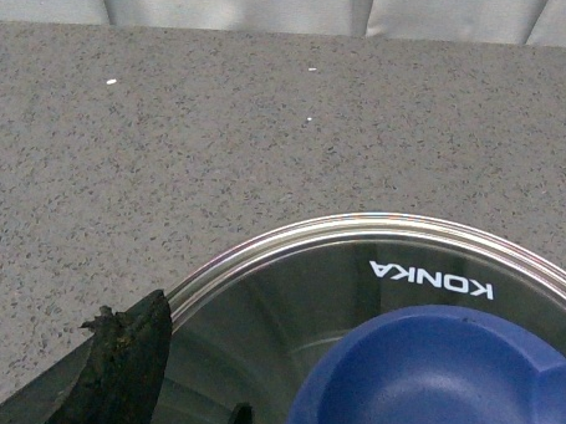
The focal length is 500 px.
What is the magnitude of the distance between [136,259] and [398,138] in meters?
0.168

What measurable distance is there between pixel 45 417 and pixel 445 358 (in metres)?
0.063

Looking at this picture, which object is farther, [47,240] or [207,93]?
[207,93]

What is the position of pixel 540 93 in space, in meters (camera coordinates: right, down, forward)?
(0.178, -0.082, 0.328)

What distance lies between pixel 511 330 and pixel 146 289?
19.5 cm

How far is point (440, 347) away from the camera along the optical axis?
0.086m

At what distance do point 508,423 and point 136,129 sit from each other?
282 millimetres

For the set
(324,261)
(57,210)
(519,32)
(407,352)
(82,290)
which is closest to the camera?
(407,352)

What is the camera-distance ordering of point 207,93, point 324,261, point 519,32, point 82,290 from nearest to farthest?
point 324,261
point 82,290
point 207,93
point 519,32

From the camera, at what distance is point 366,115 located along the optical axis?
1.046 feet

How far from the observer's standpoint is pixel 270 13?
36.3cm

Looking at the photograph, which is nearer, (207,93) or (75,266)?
(75,266)

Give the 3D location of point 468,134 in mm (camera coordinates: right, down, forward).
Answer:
(118, -49, 306)

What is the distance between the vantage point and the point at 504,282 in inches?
5.48

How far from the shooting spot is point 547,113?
1.038 ft

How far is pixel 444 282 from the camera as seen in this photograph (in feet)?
0.472

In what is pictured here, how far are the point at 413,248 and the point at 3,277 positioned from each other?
0.206 metres

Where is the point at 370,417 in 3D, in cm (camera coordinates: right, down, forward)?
(1.5, 3.5, 8.3)

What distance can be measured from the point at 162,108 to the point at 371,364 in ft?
0.898

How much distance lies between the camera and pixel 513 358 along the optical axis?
0.267 ft

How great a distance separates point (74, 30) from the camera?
0.381 meters

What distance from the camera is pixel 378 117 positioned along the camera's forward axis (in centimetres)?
31.7

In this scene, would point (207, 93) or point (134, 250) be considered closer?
point (134, 250)
